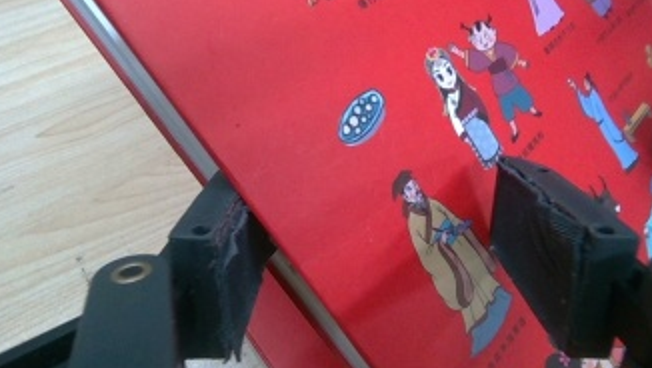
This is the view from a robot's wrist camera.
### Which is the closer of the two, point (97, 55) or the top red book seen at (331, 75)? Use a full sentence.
Of point (97, 55) and the top red book seen at (331, 75), the camera is closer to the top red book seen at (331, 75).

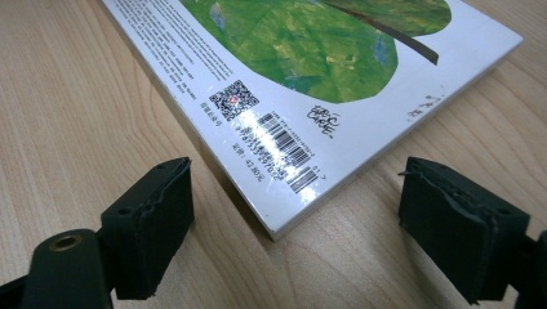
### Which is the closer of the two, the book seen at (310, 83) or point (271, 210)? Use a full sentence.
Of the book seen at (310, 83) and point (271, 210), the camera is closer to point (271, 210).

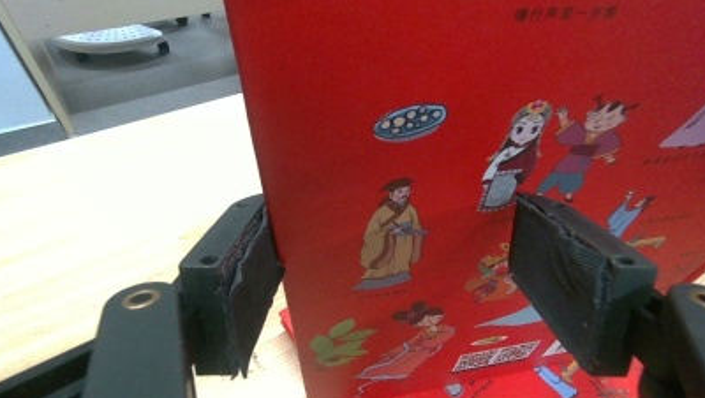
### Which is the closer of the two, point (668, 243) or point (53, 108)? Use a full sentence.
Of point (668, 243) and point (53, 108), the camera is closer to point (668, 243).

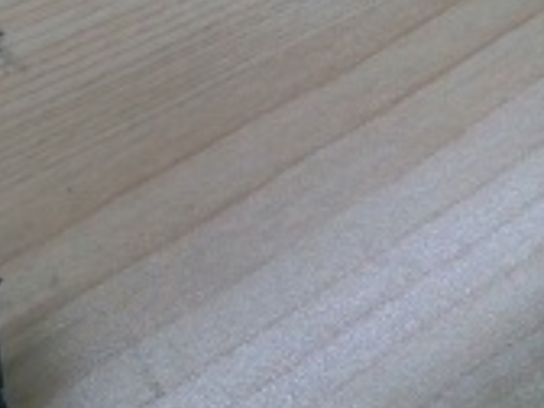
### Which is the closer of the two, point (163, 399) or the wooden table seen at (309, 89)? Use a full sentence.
Of point (163, 399) and the wooden table seen at (309, 89), the camera is closer to point (163, 399).

